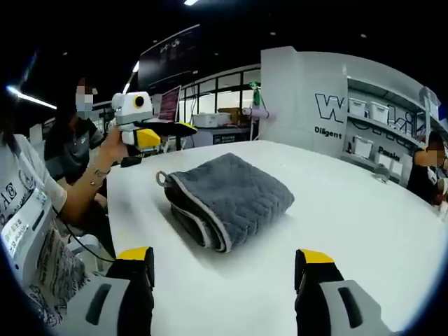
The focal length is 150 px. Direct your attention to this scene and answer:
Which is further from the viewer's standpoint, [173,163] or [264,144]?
[264,144]

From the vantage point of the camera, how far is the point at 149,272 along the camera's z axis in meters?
0.070

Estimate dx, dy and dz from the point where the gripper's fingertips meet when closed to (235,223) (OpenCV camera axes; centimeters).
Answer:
(0.2, 0.1, 5.6)

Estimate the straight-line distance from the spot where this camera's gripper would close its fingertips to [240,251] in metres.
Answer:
0.086

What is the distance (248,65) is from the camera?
9.708 feet

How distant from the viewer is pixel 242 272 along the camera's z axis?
16.5 cm

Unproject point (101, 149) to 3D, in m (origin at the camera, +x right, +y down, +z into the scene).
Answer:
(-0.274, -0.068, 0.239)

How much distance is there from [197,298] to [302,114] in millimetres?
2878

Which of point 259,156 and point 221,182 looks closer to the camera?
point 221,182

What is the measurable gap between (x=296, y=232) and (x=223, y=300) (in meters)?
0.172

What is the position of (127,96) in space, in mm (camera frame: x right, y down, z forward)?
(-194, -167, 210)

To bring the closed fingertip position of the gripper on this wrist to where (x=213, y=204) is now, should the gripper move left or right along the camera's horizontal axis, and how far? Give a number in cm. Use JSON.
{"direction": "left", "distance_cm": 2.6}

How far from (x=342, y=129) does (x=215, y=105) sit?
12.371 feet

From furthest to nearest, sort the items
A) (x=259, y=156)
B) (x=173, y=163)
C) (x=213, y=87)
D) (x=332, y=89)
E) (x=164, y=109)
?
(x=213, y=87) → (x=332, y=89) → (x=164, y=109) → (x=259, y=156) → (x=173, y=163)

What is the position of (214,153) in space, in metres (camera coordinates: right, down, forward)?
(-0.051, -0.135, 0.726)

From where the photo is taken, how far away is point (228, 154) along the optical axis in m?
0.323

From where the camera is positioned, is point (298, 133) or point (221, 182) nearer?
point (221, 182)

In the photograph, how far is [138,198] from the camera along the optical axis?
0.315 m

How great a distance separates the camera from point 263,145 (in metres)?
1.011

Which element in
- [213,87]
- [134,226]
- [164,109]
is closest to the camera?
[134,226]

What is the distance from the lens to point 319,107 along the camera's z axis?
1.994m

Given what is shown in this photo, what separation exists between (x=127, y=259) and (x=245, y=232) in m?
0.146

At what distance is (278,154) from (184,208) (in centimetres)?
69.9

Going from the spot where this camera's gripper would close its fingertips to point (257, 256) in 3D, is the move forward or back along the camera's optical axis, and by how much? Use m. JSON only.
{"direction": "forward", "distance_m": 0.060}

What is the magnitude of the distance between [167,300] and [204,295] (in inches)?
1.73

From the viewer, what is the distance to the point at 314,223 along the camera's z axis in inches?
9.68

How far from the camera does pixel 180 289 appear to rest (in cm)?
13.6
